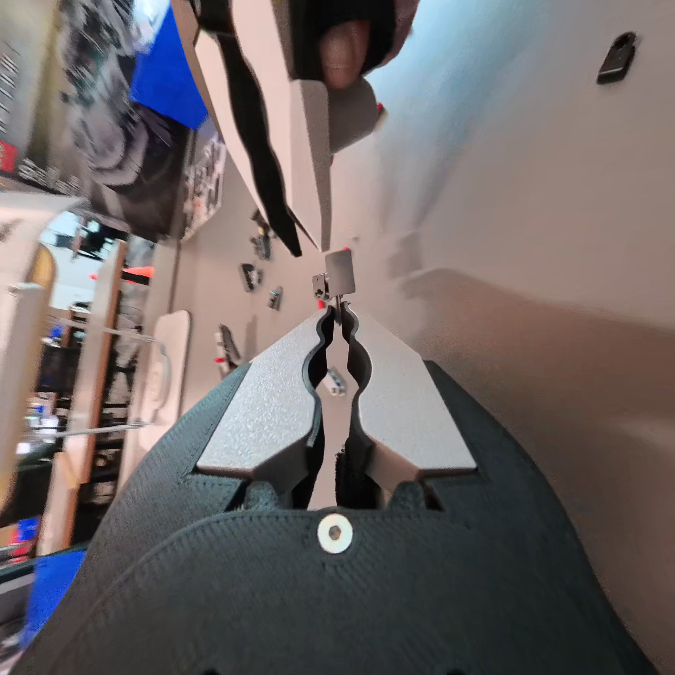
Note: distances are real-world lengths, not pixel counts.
the spot at <169, 478> ↔ the spot at <227, 195> distance: 42.1 centimetres
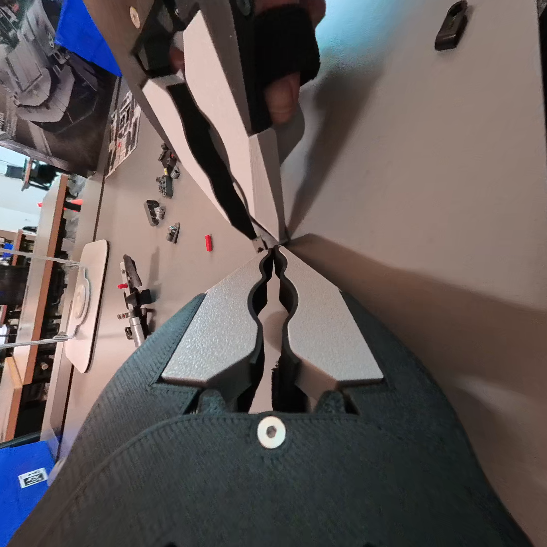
the spot at <385, 277> ↔ the spot at <109, 359> distance: 37.6 centimetres
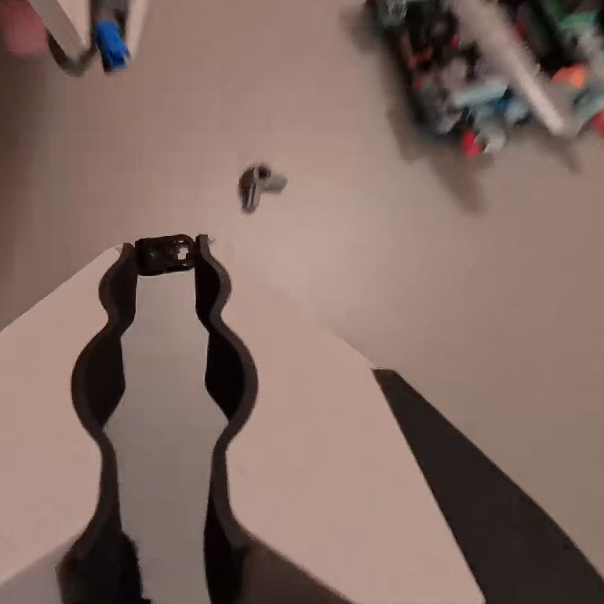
the spot at <124, 136> ↔ the spot at <292, 119> distance: 6.5 centimetres
